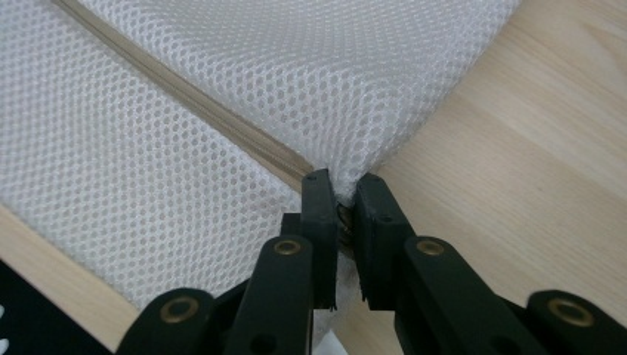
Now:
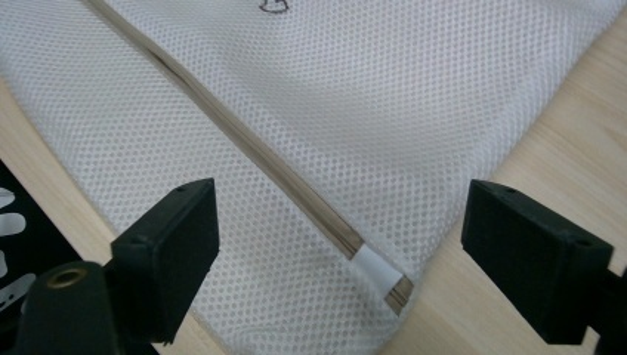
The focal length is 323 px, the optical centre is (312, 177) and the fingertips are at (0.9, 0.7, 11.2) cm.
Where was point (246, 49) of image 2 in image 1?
out of view
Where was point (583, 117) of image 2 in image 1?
[559, 13]
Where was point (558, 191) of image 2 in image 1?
[531, 103]
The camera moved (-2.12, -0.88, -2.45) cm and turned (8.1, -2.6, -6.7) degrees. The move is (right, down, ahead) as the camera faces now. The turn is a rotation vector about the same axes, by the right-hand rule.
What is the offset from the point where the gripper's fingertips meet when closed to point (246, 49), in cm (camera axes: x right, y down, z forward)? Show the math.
Match in image 1: out of view, so can't triangulate
Depth ≈ 21.4 cm
Right of the camera = (x − centre x) × depth ÷ focal length = (246 − 312) × 21.4 ÷ 323 = -4.4 cm
Down from the camera = (y − centre y) × depth ÷ focal length = (49 − 177) × 21.4 ÷ 323 = -8.5 cm
Offset = (right, down, depth) − fingertips = (-4.4, -8.5, 21.4) − (0.9, 0.7, 11.2) = (-5.3, -9.2, 10.2) cm
Would closing now pinch that exact spot? no
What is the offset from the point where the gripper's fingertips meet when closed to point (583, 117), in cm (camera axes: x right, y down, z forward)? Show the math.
Match in image 1: (559, 13)
Lens distortion: small
With the camera's turn undone = (559, 13) rotated by (-8.1, 2.6, 6.7) degrees = (584, 91)
Disparity in y = 91 − 117 = -26 px
Pixels from centre = 91 − 177 = -86 px
Depth = (focal length × move down − pixels from centre × move ahead) ÷ disparity = (323 × (-0.88) − (-86) × (-2.45)) ÷ (-26) = (-284.24 − 210.7) ÷ (-26) = -494.94 ÷ (-26) = 19.0 cm
Right of the camera ≈ 16.1 cm
Down from the camera ≈ -3.5 cm
Offset = (right, down, depth) − fingertips = (16.1, -3.5, 19.0) − (0.9, 0.7, 11.2) = (15.2, -4.2, 7.8) cm
Would closing now pinch that exact spot? no
